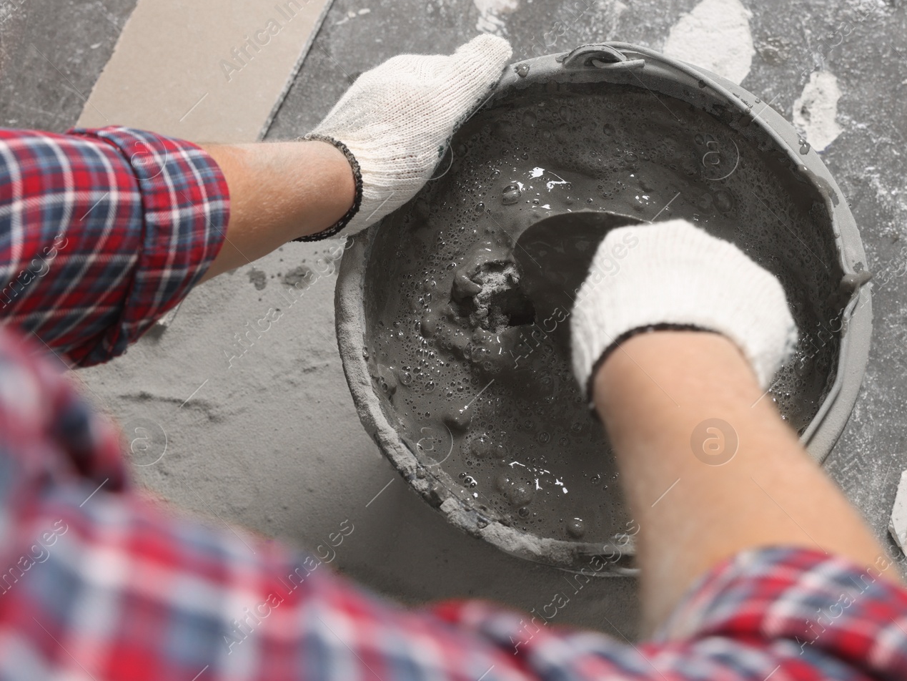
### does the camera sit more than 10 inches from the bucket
Yes.

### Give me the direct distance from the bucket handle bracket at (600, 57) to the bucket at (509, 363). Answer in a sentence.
That's roughly 7.5 inches.

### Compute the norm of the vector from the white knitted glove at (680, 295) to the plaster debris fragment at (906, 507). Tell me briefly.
About 14.2 inches apart.

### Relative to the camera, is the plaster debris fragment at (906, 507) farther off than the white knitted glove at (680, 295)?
Yes.

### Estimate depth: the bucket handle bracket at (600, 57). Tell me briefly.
21.9 inches, roughly.

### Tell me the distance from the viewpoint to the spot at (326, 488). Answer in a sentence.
It's 28.3 inches away.

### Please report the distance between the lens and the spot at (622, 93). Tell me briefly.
Depth: 23.6 inches.

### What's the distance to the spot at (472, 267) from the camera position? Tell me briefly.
Roughly 24.6 inches from the viewpoint.

